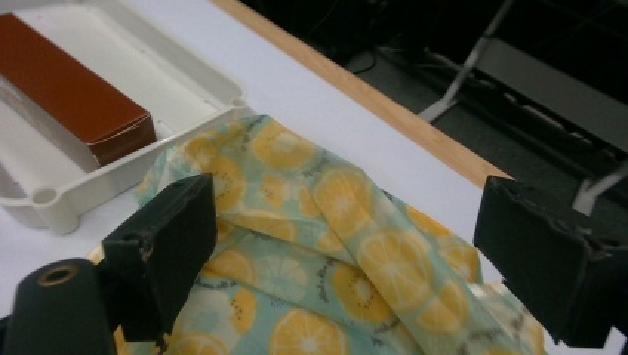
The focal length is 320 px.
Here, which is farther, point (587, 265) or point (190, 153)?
point (190, 153)

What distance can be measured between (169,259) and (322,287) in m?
0.180

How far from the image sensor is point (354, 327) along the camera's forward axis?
224mm

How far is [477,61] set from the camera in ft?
5.337

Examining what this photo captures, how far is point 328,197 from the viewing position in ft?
0.774

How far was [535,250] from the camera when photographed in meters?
0.071

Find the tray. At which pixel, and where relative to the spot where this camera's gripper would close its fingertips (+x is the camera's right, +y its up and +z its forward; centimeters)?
(184, 82), offset (-15.2, 11.2, 24.4)

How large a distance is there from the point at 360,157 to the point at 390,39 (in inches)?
79.47

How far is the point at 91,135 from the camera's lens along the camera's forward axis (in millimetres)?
213

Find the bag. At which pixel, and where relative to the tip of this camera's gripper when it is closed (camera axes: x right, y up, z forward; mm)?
(319, 259), offset (-4, -57, 136)

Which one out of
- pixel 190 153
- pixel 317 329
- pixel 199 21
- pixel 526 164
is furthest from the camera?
pixel 526 164

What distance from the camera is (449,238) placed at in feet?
0.817

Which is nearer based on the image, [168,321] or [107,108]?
[168,321]

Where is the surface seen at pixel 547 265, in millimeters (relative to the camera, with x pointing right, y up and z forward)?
(50, -19, 68)

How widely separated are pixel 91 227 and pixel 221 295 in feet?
0.356

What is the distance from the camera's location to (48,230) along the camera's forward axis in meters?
0.225

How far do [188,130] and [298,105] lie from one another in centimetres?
15.1

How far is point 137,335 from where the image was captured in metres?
0.068

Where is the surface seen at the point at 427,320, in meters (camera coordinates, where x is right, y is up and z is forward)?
(0.065, -0.081, 0.182)
